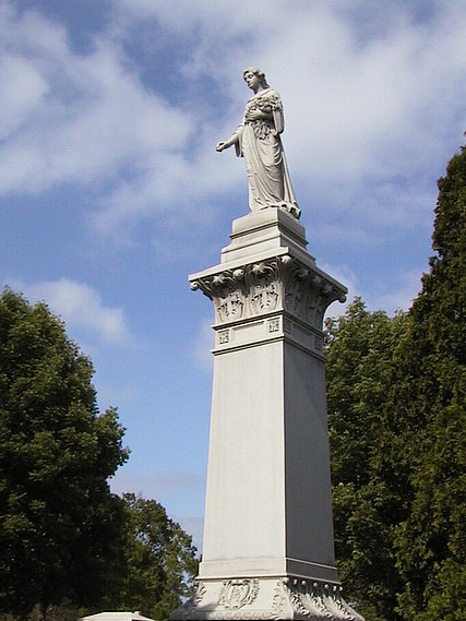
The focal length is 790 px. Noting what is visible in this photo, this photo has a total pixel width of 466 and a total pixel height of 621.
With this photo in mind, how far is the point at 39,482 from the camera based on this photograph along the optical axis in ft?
77.5

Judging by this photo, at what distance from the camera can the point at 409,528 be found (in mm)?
11135

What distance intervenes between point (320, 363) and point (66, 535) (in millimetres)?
13913

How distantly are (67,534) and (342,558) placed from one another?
332 inches

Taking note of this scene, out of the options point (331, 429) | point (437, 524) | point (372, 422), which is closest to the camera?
point (437, 524)

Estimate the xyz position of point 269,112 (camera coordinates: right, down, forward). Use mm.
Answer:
(629, -3448, 13744)

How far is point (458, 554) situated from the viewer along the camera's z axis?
10.2 metres

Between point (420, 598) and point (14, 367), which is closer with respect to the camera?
point (420, 598)

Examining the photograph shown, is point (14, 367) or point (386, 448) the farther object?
point (14, 367)

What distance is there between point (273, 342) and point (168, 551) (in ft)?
163

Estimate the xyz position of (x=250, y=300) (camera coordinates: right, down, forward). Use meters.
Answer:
(0.27, -0.16, 12.47)

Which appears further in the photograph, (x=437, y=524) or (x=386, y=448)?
(x=386, y=448)

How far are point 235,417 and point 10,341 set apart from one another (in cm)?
1509

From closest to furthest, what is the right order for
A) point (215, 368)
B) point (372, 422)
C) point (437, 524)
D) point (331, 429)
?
point (437, 524), point (215, 368), point (372, 422), point (331, 429)

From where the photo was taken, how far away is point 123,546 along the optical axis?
28296mm

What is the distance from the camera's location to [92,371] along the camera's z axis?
2777 cm

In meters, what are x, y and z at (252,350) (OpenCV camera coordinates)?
(0.30, 0.61, 12.15)

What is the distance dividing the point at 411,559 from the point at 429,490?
1089 mm

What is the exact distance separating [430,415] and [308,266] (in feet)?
9.57

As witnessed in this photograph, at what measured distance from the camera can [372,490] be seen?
23615 mm

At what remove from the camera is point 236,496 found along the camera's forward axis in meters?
11.5

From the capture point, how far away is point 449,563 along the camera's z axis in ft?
33.4

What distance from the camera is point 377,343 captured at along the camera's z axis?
26.2m
